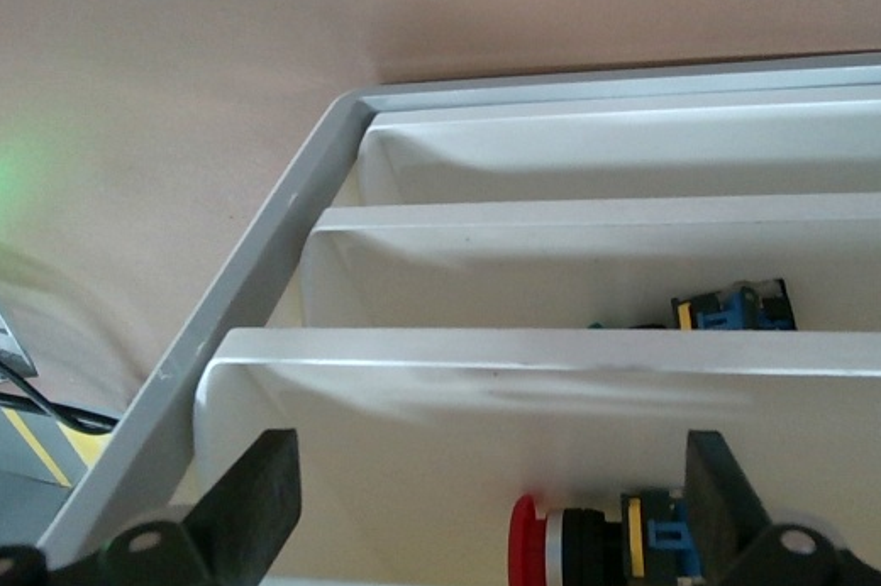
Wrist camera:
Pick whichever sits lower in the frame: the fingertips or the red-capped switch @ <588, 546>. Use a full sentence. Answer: The red-capped switch @ <588, 546> is lower in the frame.
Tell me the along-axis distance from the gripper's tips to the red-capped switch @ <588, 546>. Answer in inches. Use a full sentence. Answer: In the gripper's forward direction, the gap from the tips to the red-capped switch @ <588, 546> measures 1.6 in.
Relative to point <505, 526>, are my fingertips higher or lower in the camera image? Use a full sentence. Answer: In the camera image, the fingertips appear higher than point <505, 526>.
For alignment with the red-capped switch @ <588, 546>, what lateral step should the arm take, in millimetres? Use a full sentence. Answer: Compared with the fingertips, the red-capped switch @ <588, 546> sits off to the side by 28 mm right.
